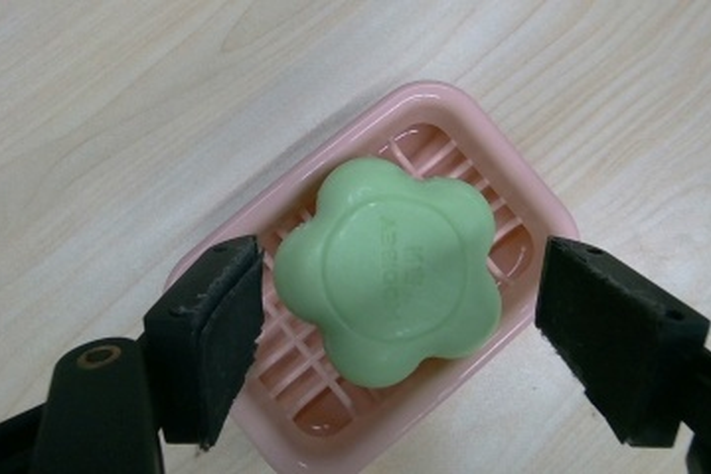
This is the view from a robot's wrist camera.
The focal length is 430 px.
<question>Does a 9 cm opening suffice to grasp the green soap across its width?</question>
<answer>yes</answer>
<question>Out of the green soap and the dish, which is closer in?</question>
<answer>green soap</answer>
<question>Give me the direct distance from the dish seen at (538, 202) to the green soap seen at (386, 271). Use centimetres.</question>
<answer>6.1</answer>
